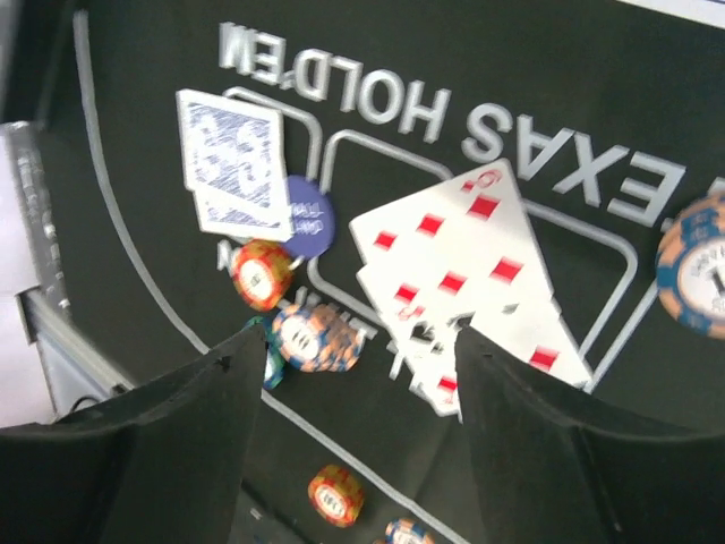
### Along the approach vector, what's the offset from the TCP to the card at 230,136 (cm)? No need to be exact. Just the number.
15

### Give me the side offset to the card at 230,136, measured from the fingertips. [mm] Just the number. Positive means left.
77

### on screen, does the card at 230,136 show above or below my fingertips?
above

